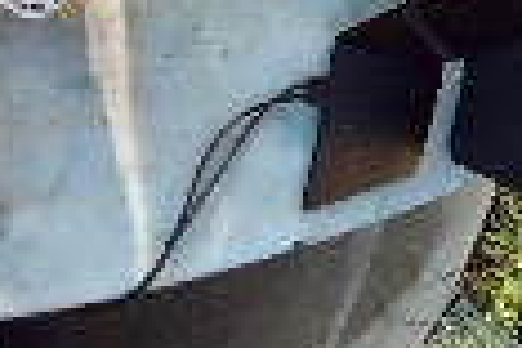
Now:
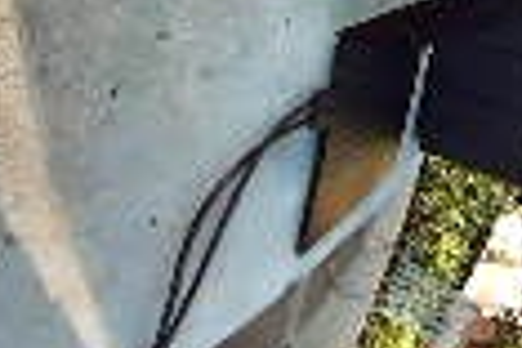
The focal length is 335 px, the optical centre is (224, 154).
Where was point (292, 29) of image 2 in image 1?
[294, 31]
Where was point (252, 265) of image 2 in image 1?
[257, 203]
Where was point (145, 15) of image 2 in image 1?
[188, 16]
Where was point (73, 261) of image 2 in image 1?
[134, 144]
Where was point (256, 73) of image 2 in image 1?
[261, 57]
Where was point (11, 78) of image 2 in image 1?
[118, 38]
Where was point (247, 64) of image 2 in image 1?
[254, 50]
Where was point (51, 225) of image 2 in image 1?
[126, 118]
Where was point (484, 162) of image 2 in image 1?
[510, 176]
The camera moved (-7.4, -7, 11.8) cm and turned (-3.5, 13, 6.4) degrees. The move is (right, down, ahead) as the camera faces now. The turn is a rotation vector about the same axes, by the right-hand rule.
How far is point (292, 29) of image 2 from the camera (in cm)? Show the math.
In image 1: (294, 31)
Lens distortion: too large to triangulate
Depth ~ 24.5 cm
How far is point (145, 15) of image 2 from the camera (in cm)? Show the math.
In image 1: (188, 16)
Lens distortion: too large to triangulate
Depth ~ 15.3 cm
